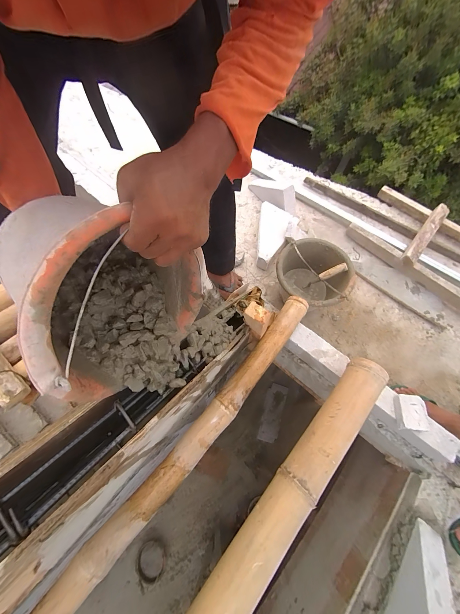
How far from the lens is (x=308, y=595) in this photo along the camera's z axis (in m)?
0.808

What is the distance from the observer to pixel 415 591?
1.985ft

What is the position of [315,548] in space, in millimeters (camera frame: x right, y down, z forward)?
(342, 960, 940)

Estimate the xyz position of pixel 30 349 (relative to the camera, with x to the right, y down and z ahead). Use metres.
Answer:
(-0.180, 0.038, 0.213)

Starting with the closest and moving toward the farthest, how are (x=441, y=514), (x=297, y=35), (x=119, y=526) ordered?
(x=297, y=35) < (x=119, y=526) < (x=441, y=514)

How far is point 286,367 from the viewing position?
3.170ft

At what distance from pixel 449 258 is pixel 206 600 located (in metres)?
1.473

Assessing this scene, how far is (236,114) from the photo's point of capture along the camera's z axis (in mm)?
228

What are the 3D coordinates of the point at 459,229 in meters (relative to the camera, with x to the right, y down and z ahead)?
(1.065, -0.359, 1.094)

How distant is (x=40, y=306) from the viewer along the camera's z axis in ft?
0.643

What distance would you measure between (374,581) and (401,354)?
70.9 cm

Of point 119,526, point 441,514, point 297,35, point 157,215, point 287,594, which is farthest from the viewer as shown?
point 287,594

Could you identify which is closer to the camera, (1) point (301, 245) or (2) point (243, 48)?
(2) point (243, 48)

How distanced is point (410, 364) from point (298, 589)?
0.923 m

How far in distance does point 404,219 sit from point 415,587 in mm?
1346

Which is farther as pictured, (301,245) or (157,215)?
(301,245)

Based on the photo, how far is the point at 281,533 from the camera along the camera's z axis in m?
0.488

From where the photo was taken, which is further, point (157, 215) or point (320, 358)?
point (320, 358)

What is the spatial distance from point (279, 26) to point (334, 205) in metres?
1.153

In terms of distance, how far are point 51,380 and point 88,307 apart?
0.154 meters

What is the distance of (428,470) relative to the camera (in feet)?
2.523

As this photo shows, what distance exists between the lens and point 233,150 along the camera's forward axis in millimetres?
249

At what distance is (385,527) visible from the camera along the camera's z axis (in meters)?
0.753
